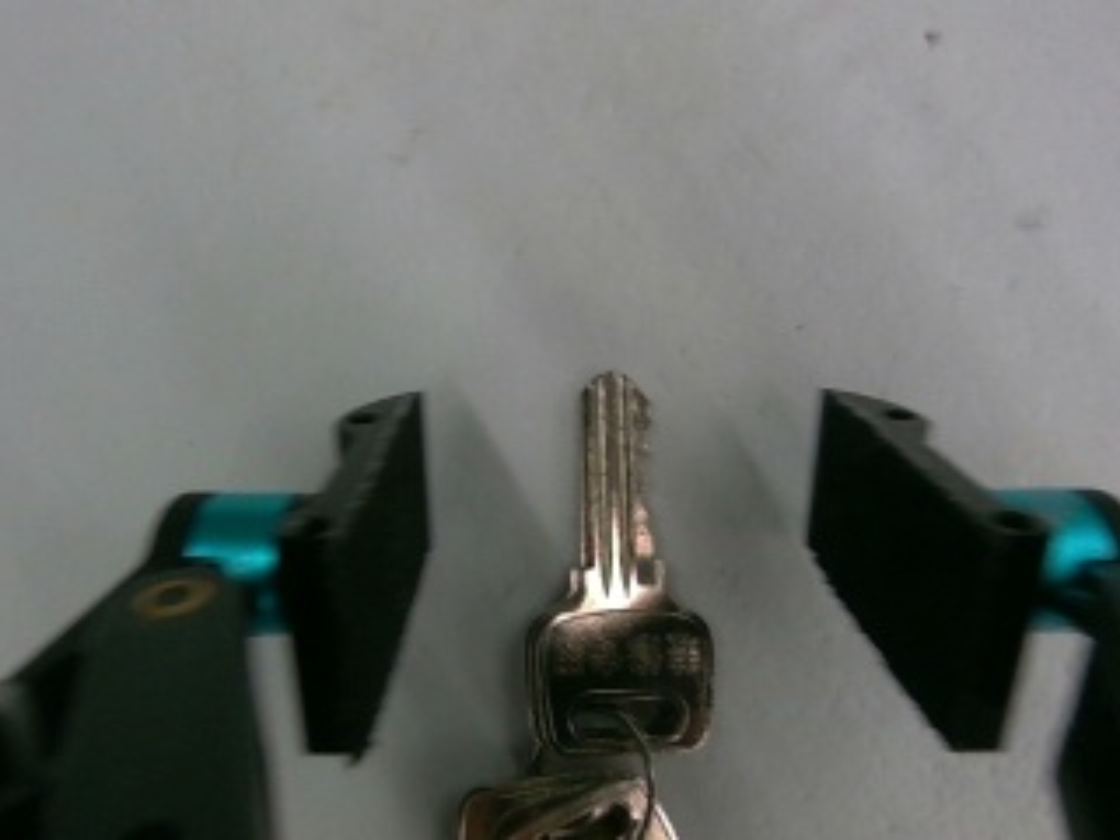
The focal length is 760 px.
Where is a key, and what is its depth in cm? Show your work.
Location: (617, 642)
Opposite edges: (621, 376), (621, 750)
Size in pixels = 750 - 376 = 374 px
Actual size ≈ 5.3 cm
Distance = focal length * actual size / size in pixels = 760 * 5.3 / 374 = 10.8 cm
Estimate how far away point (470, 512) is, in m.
0.113
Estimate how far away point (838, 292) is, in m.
0.114
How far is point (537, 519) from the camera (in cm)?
11.3
